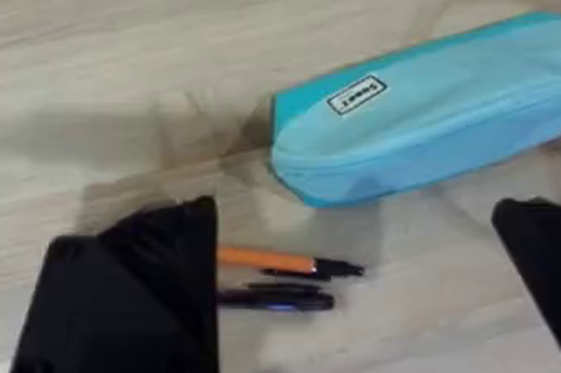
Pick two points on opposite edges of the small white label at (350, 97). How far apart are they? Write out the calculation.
Physical span ≈ 3.3 cm
Edges: (333, 108), (381, 80)
Apparent span = sqrt((381 - 333)^2 + (108 - 80)^2) = 56 px
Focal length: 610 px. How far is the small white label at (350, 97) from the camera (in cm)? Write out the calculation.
Depth = focal length * physical span / apparent span = 610 * 3.3 / 56 = 35.9 cm
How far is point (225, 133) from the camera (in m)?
0.385
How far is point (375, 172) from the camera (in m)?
0.316
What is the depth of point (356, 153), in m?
0.309
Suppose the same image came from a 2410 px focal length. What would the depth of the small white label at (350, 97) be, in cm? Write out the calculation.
Depth = focal length * physical span / apparent span = 2410 * 3.3 / 56 = 142.0 cm
